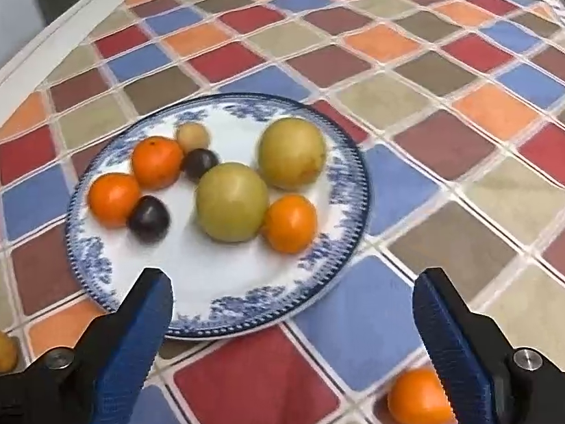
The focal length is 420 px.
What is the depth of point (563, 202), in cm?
27.2
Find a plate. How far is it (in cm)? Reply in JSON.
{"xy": [227, 288], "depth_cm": 23.9}
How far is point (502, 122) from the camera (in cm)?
34.0
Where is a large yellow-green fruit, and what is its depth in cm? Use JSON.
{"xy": [231, 193], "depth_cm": 24.8}
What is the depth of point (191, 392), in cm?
19.8
